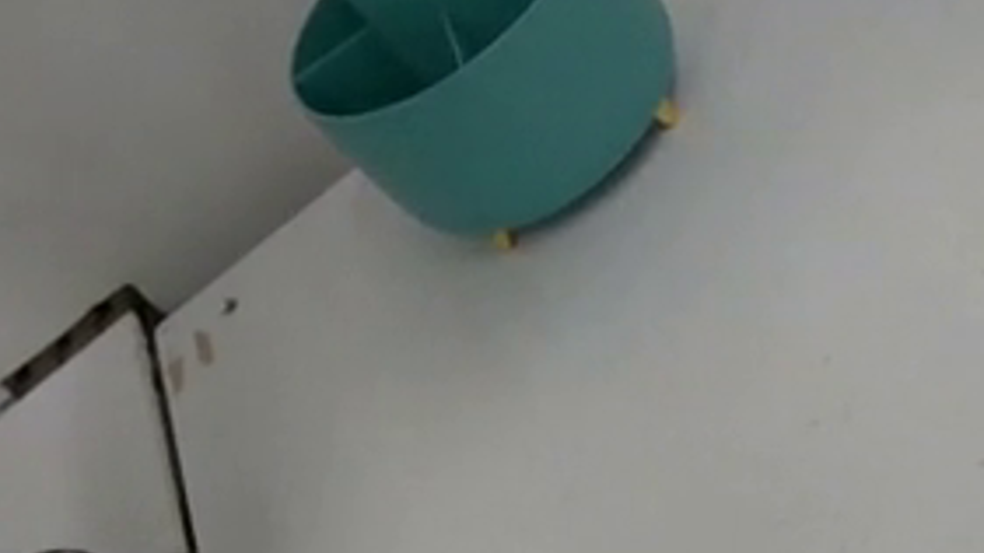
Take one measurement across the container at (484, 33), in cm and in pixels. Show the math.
Real span: about 16.2 cm
Edge pixels: (291, 56), (672, 39)
Apparent span = sqrt((672 - 291)^2 + (56 - 39)^2) = 381 px
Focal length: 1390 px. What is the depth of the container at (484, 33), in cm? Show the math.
Depth = focal length * real span / apparent span = 1390 * 16.2 / 381 = 59.1 cm
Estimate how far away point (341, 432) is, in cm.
58.7
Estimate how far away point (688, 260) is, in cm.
53.7
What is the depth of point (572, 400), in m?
0.527
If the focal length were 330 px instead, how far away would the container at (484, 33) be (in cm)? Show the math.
Depth = focal length * real span / apparent span = 330 * 16.2 / 381 = 14.0 cm
